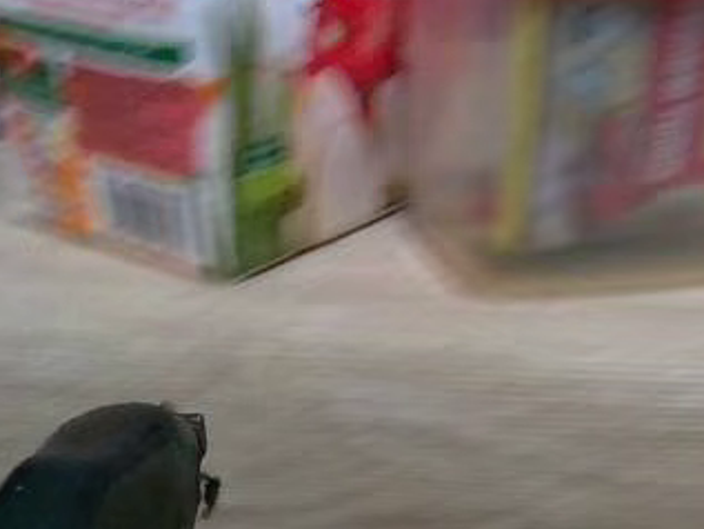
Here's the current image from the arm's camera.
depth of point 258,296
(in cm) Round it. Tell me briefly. That's 17 centimeters.
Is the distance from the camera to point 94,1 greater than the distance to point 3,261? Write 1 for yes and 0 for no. 0
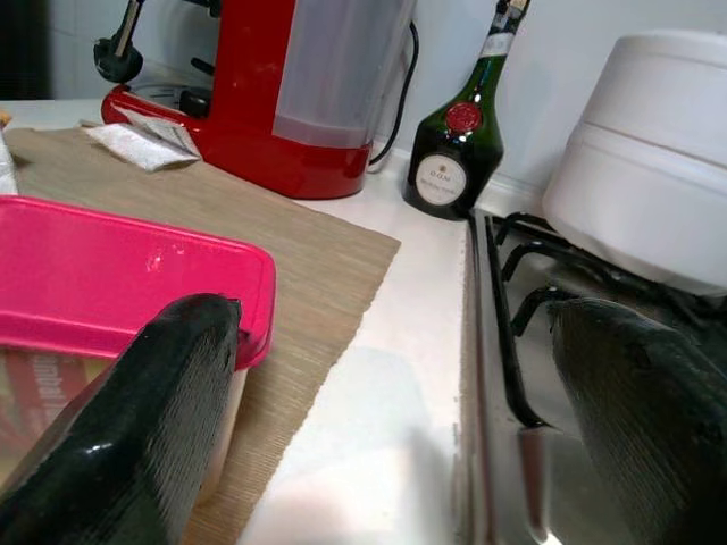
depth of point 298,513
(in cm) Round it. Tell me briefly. That's 15 centimeters.
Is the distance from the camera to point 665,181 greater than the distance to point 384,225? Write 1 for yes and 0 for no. 0
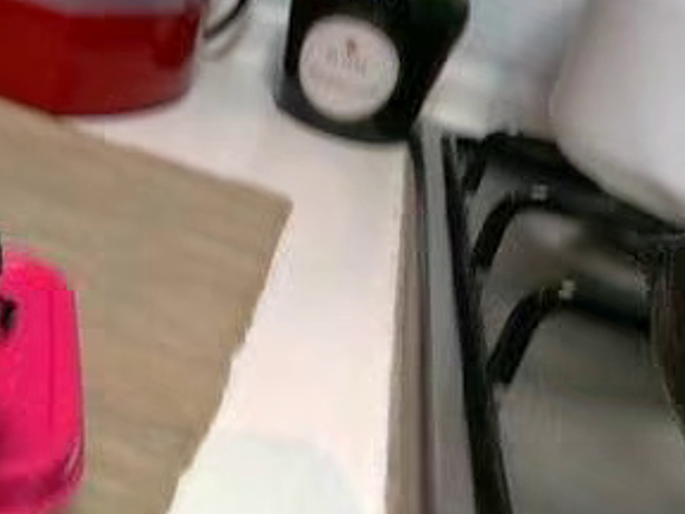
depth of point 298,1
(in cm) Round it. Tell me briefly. That's 53 centimeters.
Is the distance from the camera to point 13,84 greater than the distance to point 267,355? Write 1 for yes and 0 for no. 1
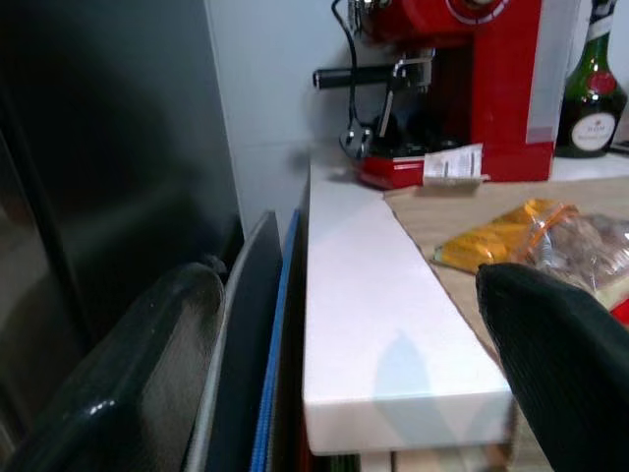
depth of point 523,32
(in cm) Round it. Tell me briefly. That's 44 centimeters.
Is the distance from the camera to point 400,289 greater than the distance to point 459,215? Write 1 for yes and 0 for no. 0
